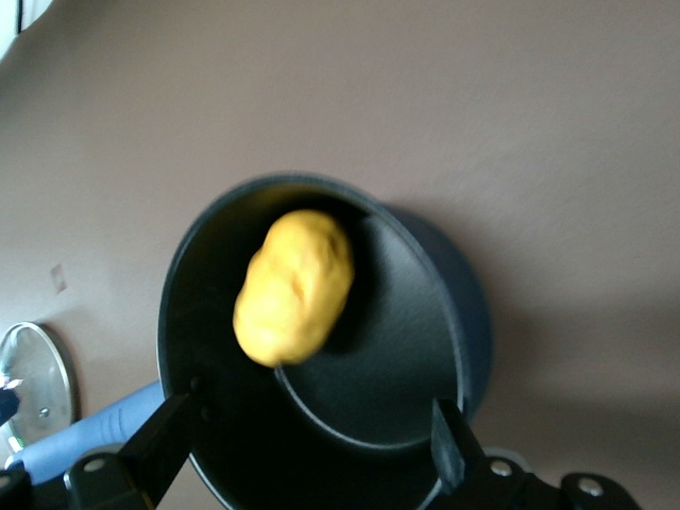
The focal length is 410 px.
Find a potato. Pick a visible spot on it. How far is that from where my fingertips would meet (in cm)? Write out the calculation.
Where the fingertips would meet: at (315, 406), depth ≈ 16.4 cm
Potato: at (294, 288), depth ≈ 22.3 cm
Forward = object depth - fingertip depth = 22.3 - 16.4 = 5.9 cm
Right of the fingertips ≈ -1.5 cm
Down from the fingertips ≈ -4.3 cm
Distance = sqrt(forward^2 + right^2 + down^2) = sqrt(5.9^2 + (-1.5)^2 + (-4.3)^2) = 7.5 cm
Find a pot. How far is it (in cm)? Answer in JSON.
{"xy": [414, 320], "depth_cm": 24.3}
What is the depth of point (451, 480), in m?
0.12
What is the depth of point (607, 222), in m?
0.20
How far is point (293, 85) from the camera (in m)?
0.29
